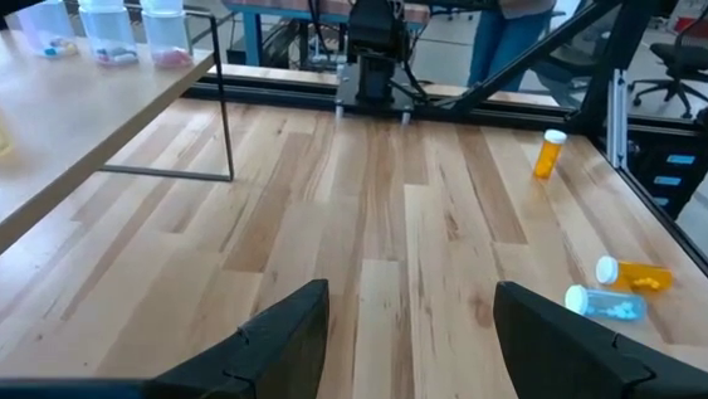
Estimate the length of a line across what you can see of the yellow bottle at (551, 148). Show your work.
Physical span ≈ 6.1 cm
Edge pixels: (543, 177), (557, 131)
Span in the image = √((557 − 543)² + (177 − 131)²) = 48 px
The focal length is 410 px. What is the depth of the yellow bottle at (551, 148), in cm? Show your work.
Depth = focal length × physical span / span in the image = 410 × 6.1 / 48 = 52.1 cm
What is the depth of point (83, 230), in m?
0.39
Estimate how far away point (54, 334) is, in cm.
29.7
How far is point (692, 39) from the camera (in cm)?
312.9
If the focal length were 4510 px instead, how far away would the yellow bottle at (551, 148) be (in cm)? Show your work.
Depth = focal length × physical span / span in the image = 4510 × 6.1 / 48 = 573.1 cm
